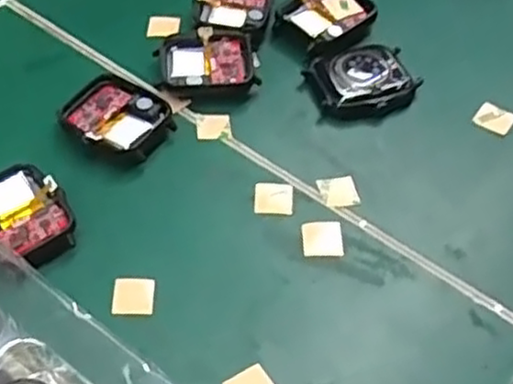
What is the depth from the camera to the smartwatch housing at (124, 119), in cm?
32.3
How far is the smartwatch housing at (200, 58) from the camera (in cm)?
34.3
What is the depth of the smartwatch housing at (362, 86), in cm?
33.4
